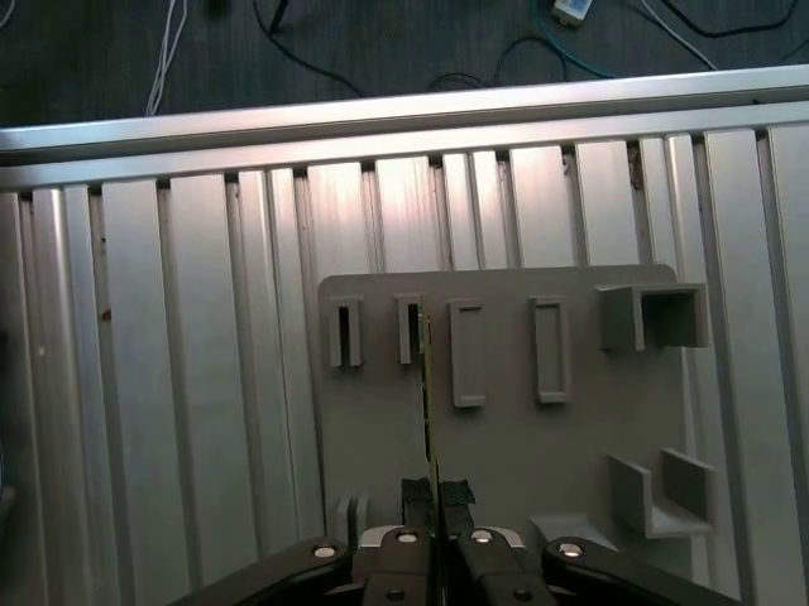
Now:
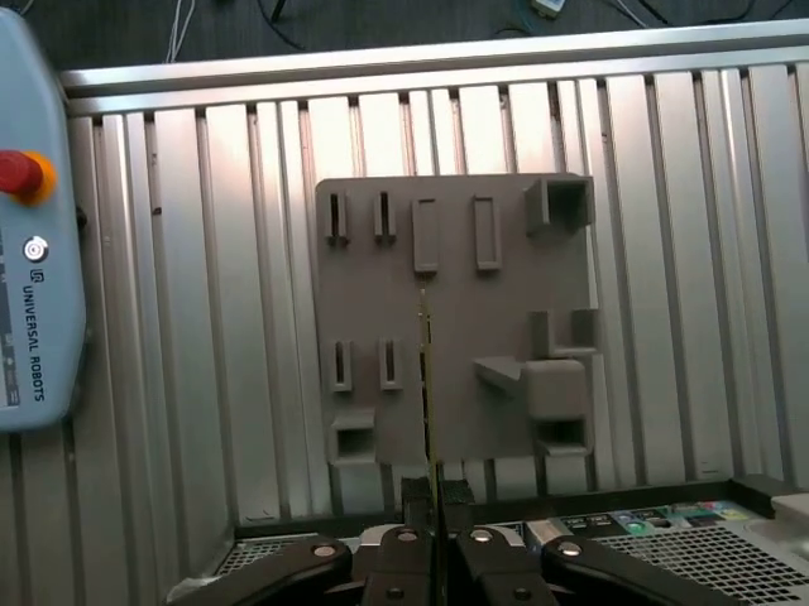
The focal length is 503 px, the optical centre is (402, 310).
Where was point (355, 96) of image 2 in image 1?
[371, 160]
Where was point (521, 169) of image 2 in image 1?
[593, 258]
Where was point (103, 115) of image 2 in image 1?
[34, 189]
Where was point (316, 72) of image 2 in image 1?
[320, 129]
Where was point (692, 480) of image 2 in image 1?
out of view
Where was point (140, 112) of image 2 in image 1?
[84, 185]
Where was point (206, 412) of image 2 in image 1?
[172, 588]
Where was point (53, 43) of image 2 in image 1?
[34, 57]
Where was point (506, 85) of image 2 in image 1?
[572, 144]
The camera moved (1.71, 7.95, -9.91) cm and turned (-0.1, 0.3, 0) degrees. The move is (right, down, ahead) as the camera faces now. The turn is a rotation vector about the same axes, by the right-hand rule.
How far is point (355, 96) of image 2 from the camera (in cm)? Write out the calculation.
Match in image 1: (371, 160)
Lens distortion: small
Without the rotation = (371, 160) rotated by (0.1, -0.3, 0) degrees = (368, 159)
Parallax in y = 159 - 96 = 63 px
Pixels from centre = 159 - 310 = -151 px
Depth = (focal length * move down - pixels from centre * move ahead) / parallax = (503 * 7.95 - (-151) * (-9.91)) / 63 = (3998.85 - 1496.41) / 63 = 2502.44 / 63 = 39.7 cm
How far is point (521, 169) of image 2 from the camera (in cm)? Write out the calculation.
Match in image 1: (593, 258)
Lens distortion: small
Without the rotation = (593, 258) rotated by (0.1, -0.3, 0) degrees = (590, 257)
Parallax in y = 257 - 169 = 88 px
Pixels from centre = 257 - 310 = -53 px
Depth = (focal length * move down - pixels from centre * move ahead) / parallax = (503 * 7.95 - (-53) * (-9.91)) / 88 = (3998.85 - 525.23) / 88 = 3473.62 / 88 = 39.5 cm
